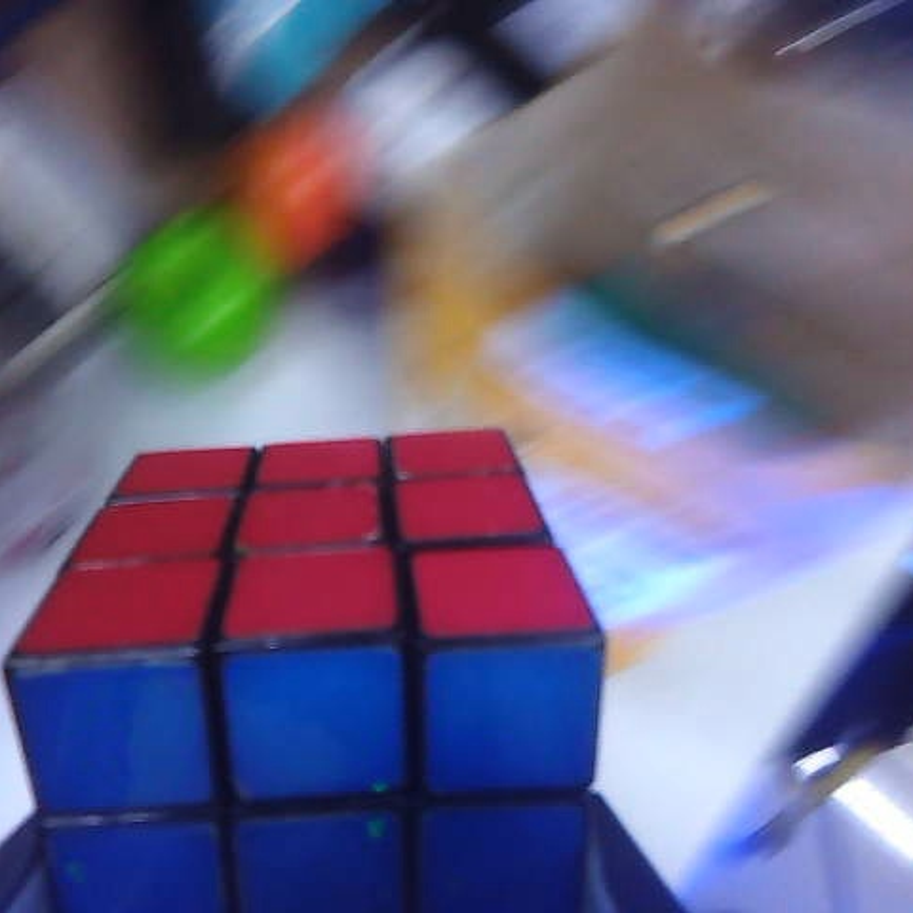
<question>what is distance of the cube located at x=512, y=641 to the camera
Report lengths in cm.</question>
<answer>Maybe 8 cm.</answer>
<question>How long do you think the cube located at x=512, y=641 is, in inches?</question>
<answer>Around 1 in, longest side.</answer>
